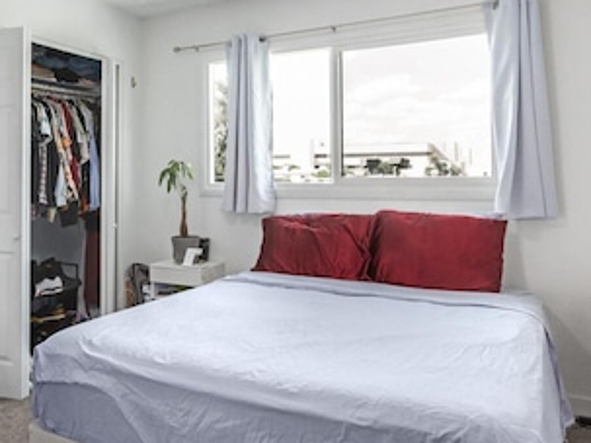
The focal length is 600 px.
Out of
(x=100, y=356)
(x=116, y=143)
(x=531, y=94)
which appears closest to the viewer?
(x=100, y=356)

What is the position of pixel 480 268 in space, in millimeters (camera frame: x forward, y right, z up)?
(3456, 931, -233)

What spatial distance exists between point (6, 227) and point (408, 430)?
260 cm

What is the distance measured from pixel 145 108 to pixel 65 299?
5.55 ft

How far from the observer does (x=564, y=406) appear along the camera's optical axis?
10.3 ft

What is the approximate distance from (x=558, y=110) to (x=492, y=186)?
543 mm

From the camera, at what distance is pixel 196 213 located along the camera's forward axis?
4.60 metres

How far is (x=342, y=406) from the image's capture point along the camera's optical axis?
1.81 m

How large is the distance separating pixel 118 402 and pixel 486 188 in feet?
8.72

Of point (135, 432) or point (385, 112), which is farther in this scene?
point (385, 112)

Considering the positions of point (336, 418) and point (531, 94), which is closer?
point (336, 418)

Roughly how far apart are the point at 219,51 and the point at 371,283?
7.02 feet

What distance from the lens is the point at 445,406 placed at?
1.77 meters

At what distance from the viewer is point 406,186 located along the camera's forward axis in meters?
4.06

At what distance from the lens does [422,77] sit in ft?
13.3

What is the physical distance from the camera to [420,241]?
3549mm

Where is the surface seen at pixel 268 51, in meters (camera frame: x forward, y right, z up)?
(4.30, -0.21, 1.23)

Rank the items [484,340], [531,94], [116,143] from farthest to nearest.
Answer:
[116,143] → [531,94] → [484,340]

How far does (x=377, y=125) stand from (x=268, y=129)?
2.42 ft

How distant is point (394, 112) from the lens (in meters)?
4.13

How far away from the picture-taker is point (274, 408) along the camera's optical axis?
6.06 ft

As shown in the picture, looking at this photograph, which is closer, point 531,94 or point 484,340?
point 484,340

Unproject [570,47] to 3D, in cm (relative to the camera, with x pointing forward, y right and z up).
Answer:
(367, 148, 98)
